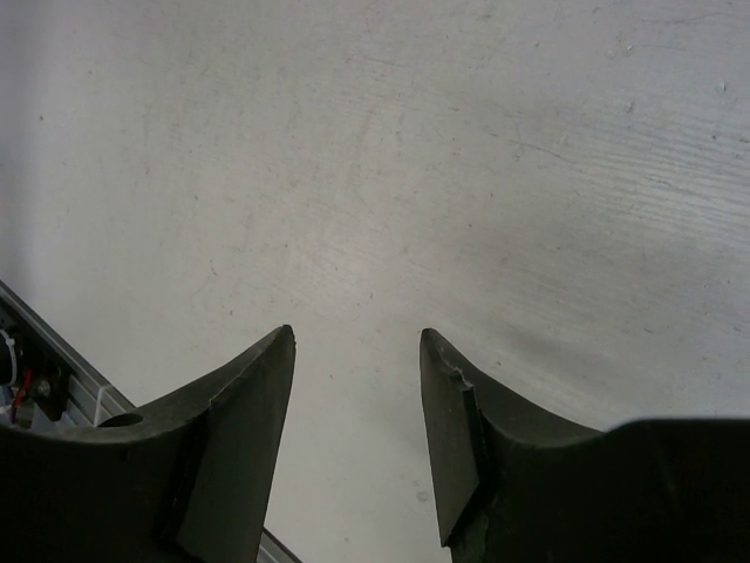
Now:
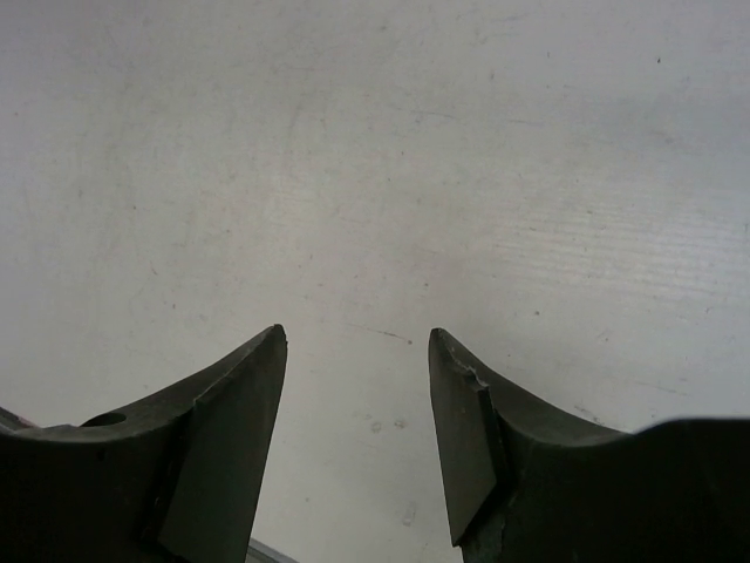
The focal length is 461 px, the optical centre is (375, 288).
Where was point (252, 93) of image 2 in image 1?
[320, 84]
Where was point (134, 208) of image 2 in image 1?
[195, 198]
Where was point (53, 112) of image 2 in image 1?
[122, 75]
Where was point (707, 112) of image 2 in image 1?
out of view
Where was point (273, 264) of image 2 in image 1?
[330, 294]
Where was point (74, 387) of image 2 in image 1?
[144, 364]
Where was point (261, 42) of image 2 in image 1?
[334, 18]
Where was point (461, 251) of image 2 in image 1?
[547, 335]
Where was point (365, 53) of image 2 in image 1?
[459, 49]
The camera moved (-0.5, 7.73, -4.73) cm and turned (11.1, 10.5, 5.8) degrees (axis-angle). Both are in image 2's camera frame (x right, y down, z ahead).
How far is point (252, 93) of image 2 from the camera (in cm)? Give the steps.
In image 1: (320, 84)
Lens distortion: small
Corrected for the turn = (320, 84) rotated by (-11.1, -10.5, -5.8) degrees = (222, 188)
Parallax in y = 188 - 93 = 95 px
Pixels from centre = 188 - 288 = -100 px
Depth = (focal length · move down - pixels from centre · move ahead) / parallax = (461 · 7.73 - (-100) · (-4.73)) / 95 = (3563.53 - 473) / 95 = 3090.53 / 95 = 32.5 cm
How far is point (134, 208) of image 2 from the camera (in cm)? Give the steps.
In image 1: (195, 198)
Lens distortion: small
Corrected for the turn = (195, 198) rotated by (-11.1, -10.5, -5.8) degrees = (88, 309)
Parallax in y = 309 - 208 = 101 px
Pixels from centre = 309 - 288 = 21 px
Depth = (focal length · move down - pixels from centre · move ahead) / parallax = (461 · 7.73 - 21 · (-4.73)) / 101 = (3563.53 - (-99.33)) / 101 = 3662.86 / 101 = 36.3 cm
